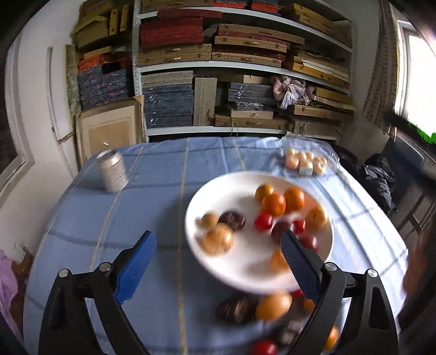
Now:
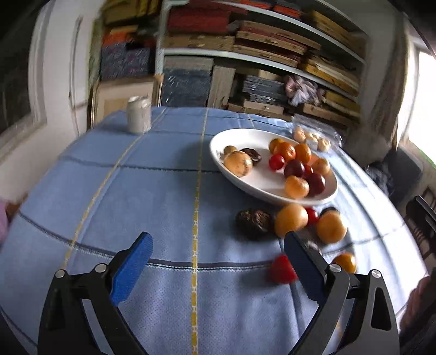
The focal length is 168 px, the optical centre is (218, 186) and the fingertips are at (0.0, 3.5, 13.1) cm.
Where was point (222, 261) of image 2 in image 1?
[207, 346]
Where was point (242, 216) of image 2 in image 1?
[222, 312]
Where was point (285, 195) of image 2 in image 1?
[270, 273]
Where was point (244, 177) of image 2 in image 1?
[225, 256]
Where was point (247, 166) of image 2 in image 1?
[227, 244]
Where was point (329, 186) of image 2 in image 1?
[324, 244]
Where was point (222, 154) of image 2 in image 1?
[201, 224]
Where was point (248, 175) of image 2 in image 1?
[230, 251]
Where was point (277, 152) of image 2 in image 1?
[264, 208]
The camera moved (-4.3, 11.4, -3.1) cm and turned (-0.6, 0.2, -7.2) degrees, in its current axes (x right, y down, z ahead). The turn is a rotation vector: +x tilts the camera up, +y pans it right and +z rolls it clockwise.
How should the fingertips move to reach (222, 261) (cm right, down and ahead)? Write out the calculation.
Same point in image 1: (207, 346)
Lens distortion: too large to triangulate
Depth ≈ 17.1 cm
Right of the camera ≈ 0.4 cm
Down from the camera ≈ 8.2 cm
From the fingertips = (right, down, depth) - fingertips = (0.4, 8.2, 17.1) - (0.0, 3.5, 13.1) = (0.4, 4.7, 4.0) cm
Would the fingertips close on that exact spot? no
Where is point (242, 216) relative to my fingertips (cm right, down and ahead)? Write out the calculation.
Same point in image 1: (222, 312)
Lens distortion: too large to triangulate
Depth ≈ 19.7 cm
Right of the camera = (x - centre x) * depth / focal length = (242 - 218) * 19.7 / 168 = 2.8 cm
Down from the camera = (y - centre y) * depth / focal length = (216 - 186) * 19.7 / 168 = 3.5 cm
From the fingertips = (right, down, depth) - fingertips = (2.8, 3.5, 19.7) - (0.0, 3.5, 13.1) = (2.8, 0.0, 6.6) cm
Would the fingertips close on that exact spot? no
